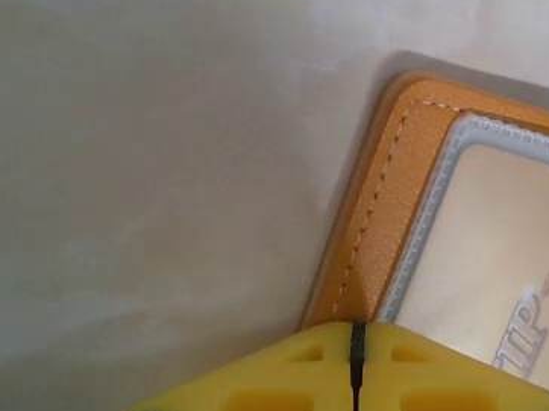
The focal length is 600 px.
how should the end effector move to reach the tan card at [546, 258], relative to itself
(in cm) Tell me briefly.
Looks like 3.3 cm right, 0.7 cm up and 1.5 cm forward.
